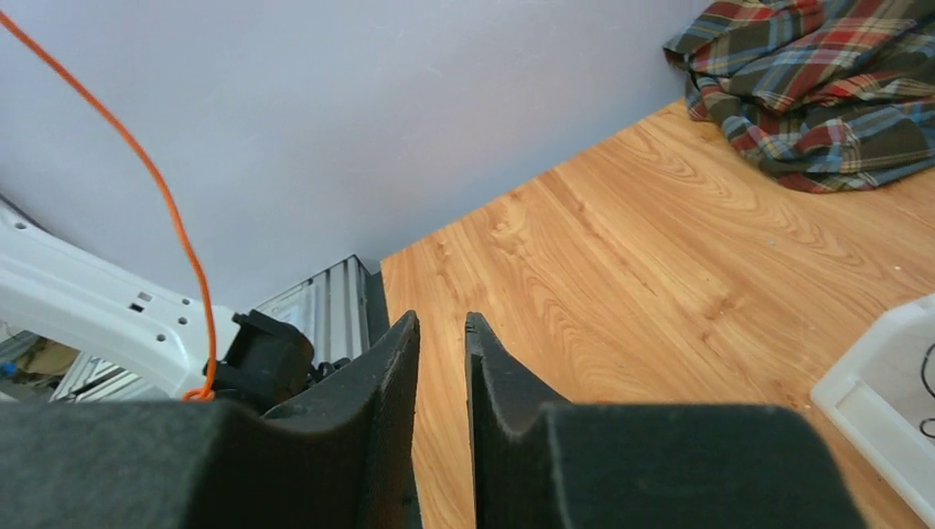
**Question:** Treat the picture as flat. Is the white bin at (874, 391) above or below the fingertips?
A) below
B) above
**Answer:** A)

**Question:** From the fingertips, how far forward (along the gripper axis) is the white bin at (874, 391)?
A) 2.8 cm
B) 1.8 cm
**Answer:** A)

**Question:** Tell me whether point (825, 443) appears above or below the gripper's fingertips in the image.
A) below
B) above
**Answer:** A)

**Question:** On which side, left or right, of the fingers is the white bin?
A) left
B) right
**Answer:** B)

